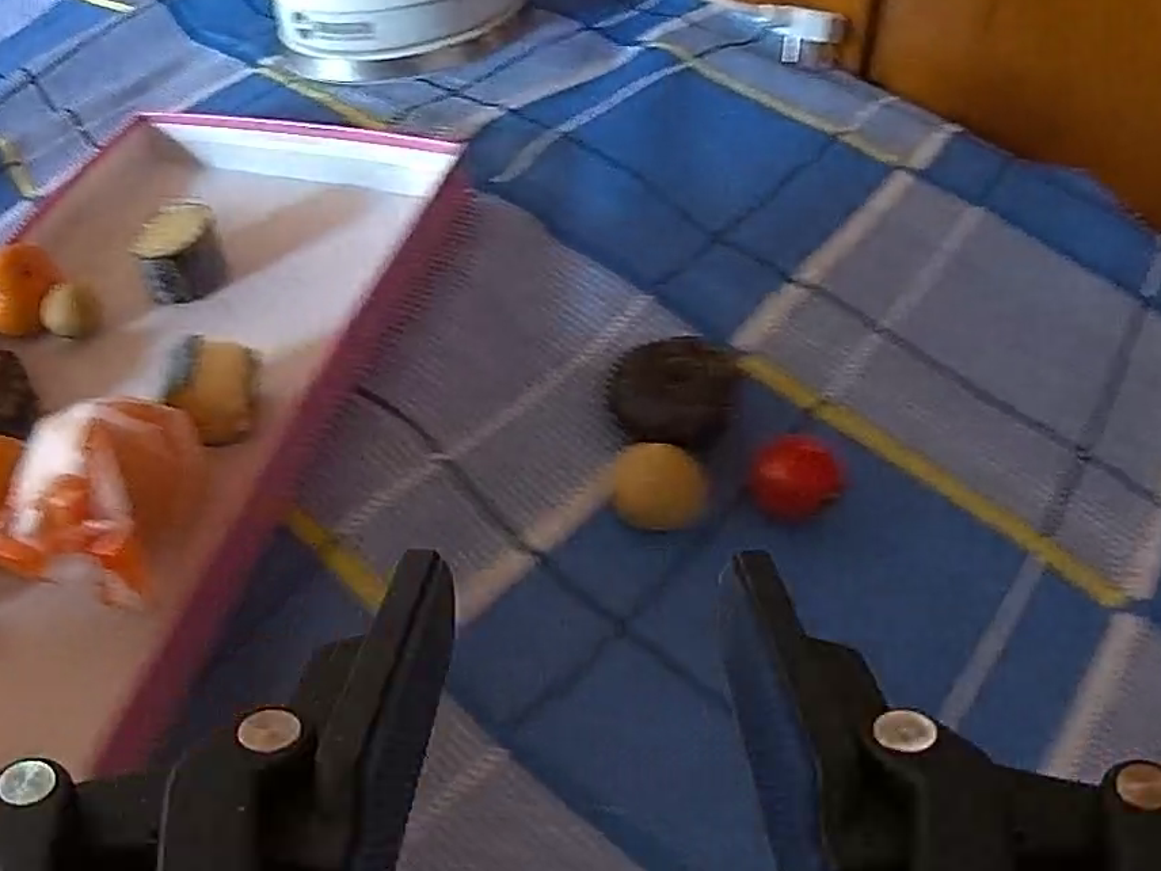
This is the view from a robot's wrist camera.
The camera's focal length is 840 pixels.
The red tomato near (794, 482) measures 2.7 centimeters across.
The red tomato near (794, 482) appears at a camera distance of 24.8 centimeters.
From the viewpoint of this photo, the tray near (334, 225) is 34.6 centimeters away.
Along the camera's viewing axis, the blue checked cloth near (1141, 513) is 25.1 centimeters out.
